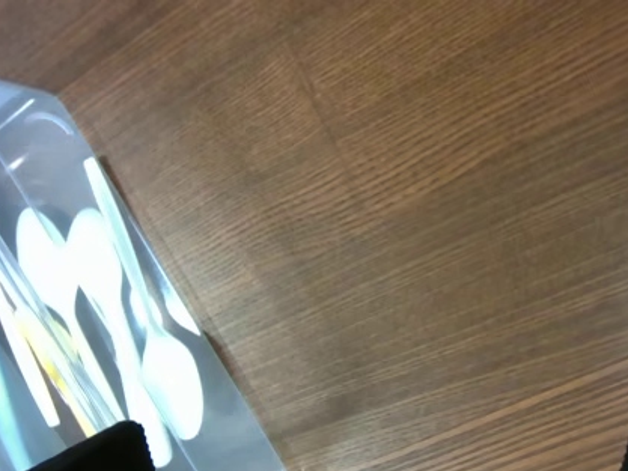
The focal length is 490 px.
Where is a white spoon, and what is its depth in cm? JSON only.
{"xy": [94, 261], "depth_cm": 28.4}
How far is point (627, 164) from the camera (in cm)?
22.7
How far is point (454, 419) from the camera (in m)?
0.265
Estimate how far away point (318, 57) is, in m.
0.244
